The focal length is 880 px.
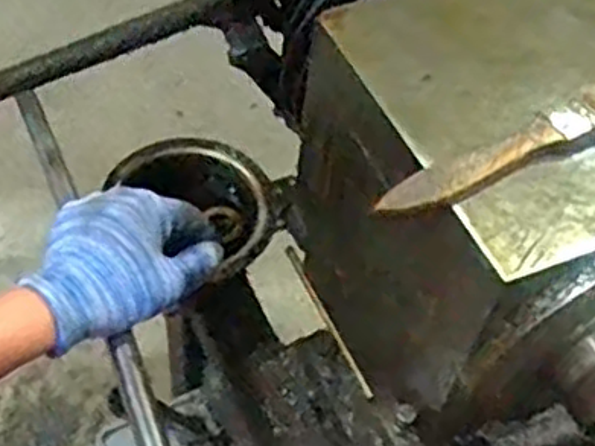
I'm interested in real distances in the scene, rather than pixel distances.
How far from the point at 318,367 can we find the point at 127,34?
0.28m

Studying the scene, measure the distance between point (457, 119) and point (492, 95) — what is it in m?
0.02

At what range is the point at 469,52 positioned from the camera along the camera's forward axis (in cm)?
43.8

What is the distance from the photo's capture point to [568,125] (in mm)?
401

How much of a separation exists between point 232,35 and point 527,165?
0.24 metres

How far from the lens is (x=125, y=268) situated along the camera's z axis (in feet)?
1.59

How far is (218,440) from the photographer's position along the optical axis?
68.0cm

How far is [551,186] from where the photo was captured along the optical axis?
0.39 m

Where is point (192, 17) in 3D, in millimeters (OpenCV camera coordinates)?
(-69, -134, 571)

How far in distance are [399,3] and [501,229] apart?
14.0cm

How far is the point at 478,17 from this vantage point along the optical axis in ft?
1.48

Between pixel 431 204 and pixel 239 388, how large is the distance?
0.34 m

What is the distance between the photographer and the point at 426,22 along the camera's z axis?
44.6 centimetres

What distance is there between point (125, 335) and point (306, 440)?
0.21m

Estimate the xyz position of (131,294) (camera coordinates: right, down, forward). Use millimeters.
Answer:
(-93, 40, 481)

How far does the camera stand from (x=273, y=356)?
0.67 m

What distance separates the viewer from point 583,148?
40.1 centimetres

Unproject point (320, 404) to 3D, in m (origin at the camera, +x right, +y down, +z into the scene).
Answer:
(0.016, 0.134, 0.650)
